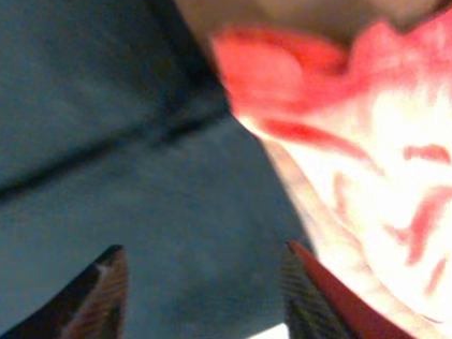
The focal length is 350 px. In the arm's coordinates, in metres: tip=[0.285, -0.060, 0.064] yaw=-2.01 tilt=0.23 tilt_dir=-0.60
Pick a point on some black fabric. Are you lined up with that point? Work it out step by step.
Black fabric: at (27, 76)
Spot straight below the gripper: (196, 186)
Error right in the image ≈ -0.075 m
Error up in the image ≈ 0.052 m
Image right, in the arm's axes = (cos(yaw), sin(yaw)) = (cos(-2.01), sin(-2.01)) = (-0.425, -0.905)
Image up, in the arm's axes = (-sin(yaw), cos(yaw)) = (0.905, -0.425)
Move = error right × image right + error up × image up = -0.075 × (-0.425, -0.905) + 0.052 × (0.905, -0.425) = (0.079, 0.046) m
New position = tip + move = (0.285, -0.060) + (0.079, 0.046) = (0.364, -0.014) m
Length of the move = √(0.079² + 0.046²) = 0.091 m
Lined up (within 0.02 m)? 0.091 ≥ 0.02, so no
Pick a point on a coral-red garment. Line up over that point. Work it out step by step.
Coral-red garment: at (406, 117)
Spot straight below the gripper: (196, 186)
Error right in the image ≈ 0.077 m
Error up in the image ≈ 0.038 m
Image right, in the arm's axes = (cos(yaw), sin(yaw)) = (cos(-2.01), sin(-2.01)) = (-0.425, -0.905)
Image up, in the arm's axes = (-sin(yaw), cos(yaw)) = (0.905, -0.425)
Move = error right × image right + error up × image up = 0.077 × (-0.425, -0.905) + 0.038 × (0.905, -0.425) = (0.002, -0.086) m
New position = tip + move = (0.285, -0.060) + (0.002, -0.086) = (0.287, -0.146) m
Length of the move = √(0.002² + (-0.086)²) = 0.086 m
Lined up already (within 0.02 m)? 0.086 ≥ 0.02, so no
